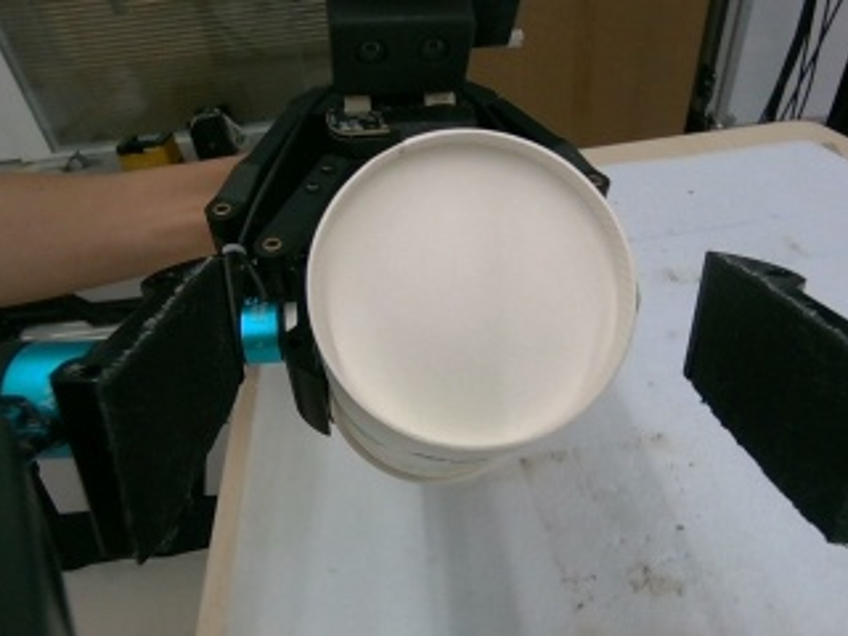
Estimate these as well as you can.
| object width the cup located at <470, 303> | 5.8 centimeters |
| the cup located at <470, 303> observed depth | 10.0 centimeters |
